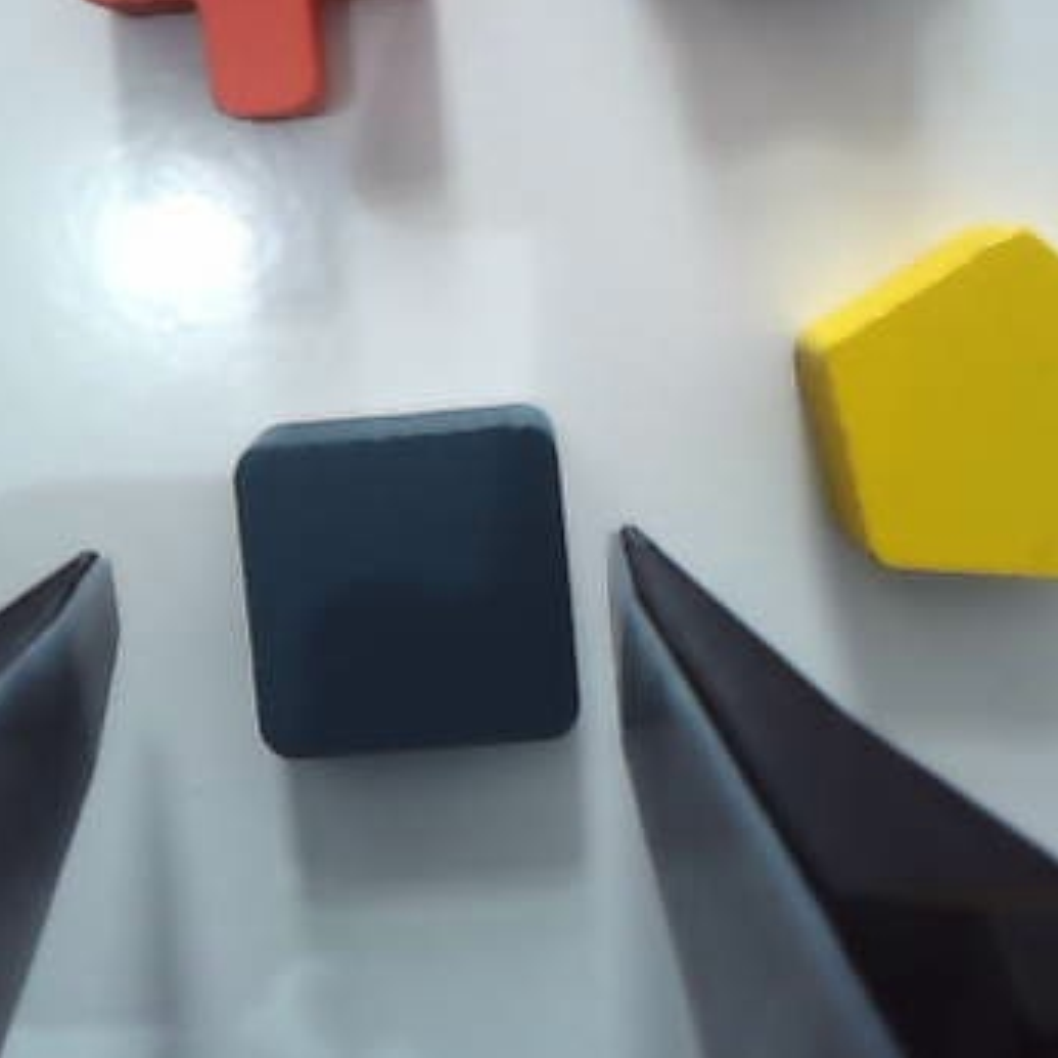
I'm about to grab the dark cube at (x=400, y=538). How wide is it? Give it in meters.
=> 0.034 meters
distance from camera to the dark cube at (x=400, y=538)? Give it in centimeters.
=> 14.8 centimeters
